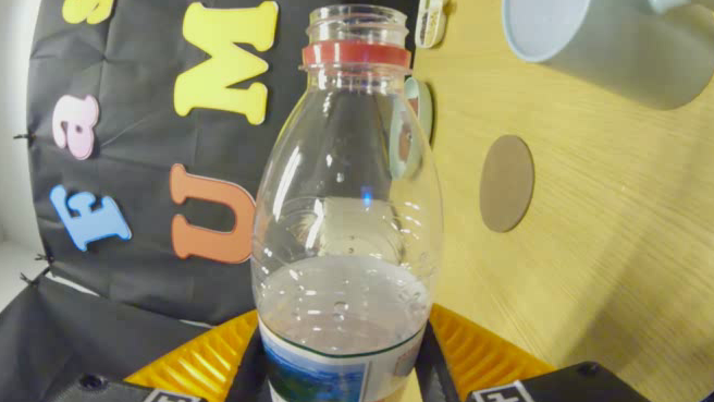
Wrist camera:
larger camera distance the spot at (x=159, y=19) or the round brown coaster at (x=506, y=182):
The spot at (x=159, y=19).
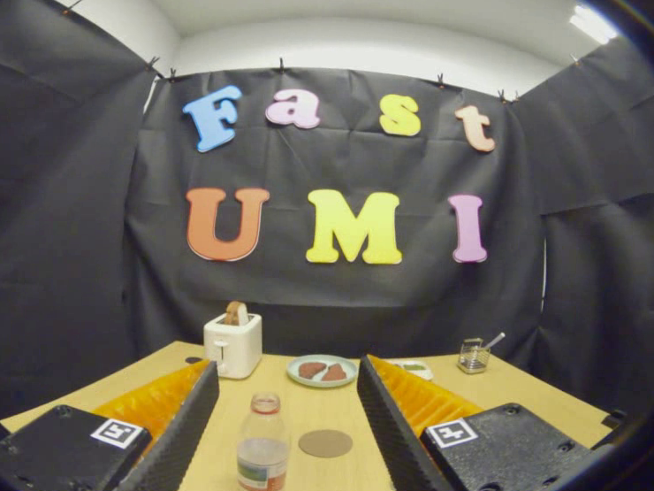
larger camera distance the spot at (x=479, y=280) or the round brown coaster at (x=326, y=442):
The spot at (x=479, y=280).
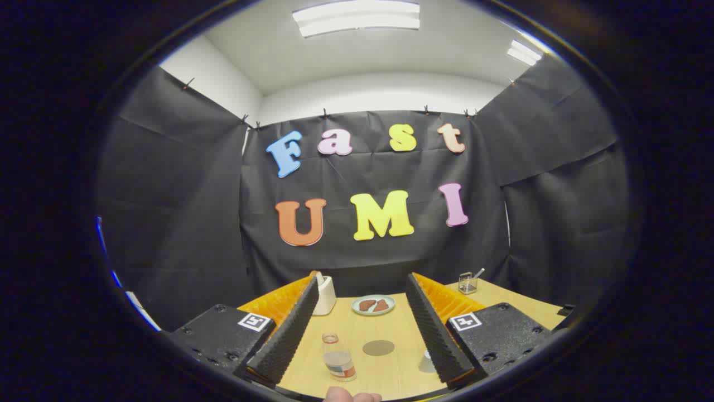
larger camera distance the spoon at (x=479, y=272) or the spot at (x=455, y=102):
The spot at (x=455, y=102).
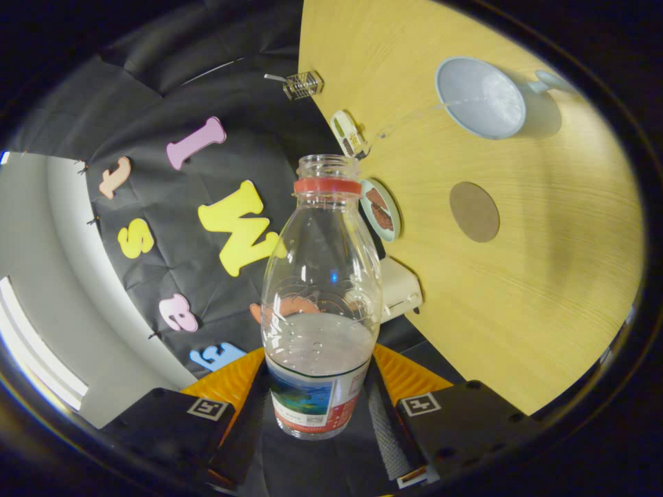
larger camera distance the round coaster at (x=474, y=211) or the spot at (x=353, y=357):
The round coaster at (x=474, y=211).
